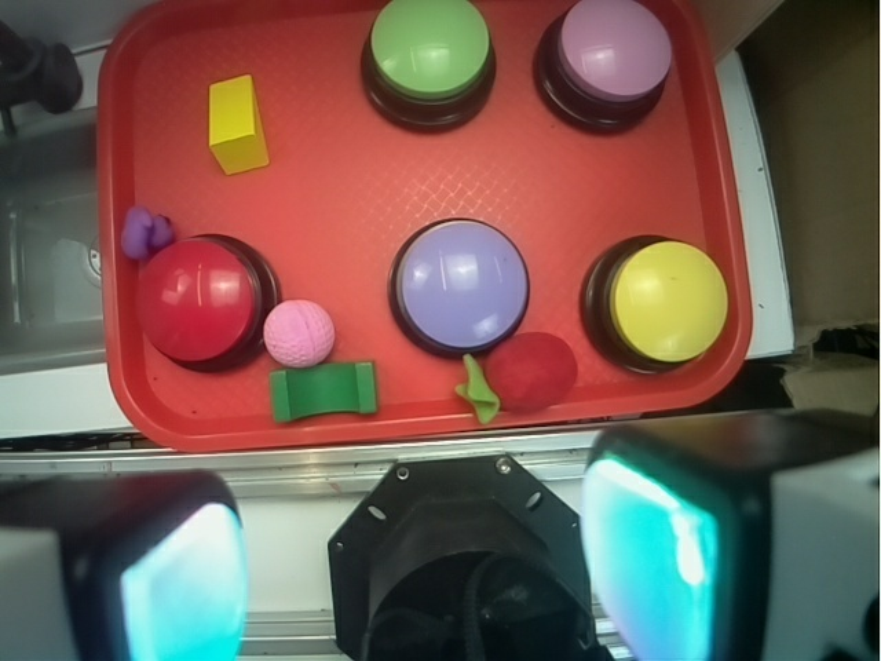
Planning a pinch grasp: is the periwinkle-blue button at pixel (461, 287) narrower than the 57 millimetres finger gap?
No.

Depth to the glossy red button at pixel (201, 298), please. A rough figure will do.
Roughly 287 millimetres.

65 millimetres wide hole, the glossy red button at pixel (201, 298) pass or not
No.

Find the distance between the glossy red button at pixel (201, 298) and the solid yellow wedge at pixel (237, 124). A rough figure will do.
Roughly 121 millimetres.

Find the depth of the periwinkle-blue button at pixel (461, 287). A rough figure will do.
Roughly 293 millimetres.

